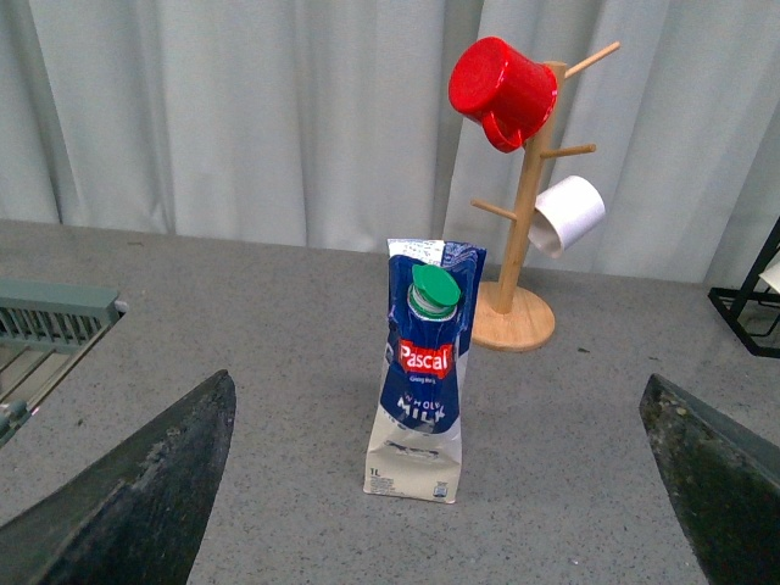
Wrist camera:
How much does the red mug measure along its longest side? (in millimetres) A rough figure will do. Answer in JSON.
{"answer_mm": 93}
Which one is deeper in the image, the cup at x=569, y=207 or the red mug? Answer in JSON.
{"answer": "cup"}
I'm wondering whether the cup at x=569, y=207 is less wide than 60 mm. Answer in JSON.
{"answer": false}
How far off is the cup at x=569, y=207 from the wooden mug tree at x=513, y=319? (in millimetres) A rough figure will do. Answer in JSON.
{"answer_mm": 148}
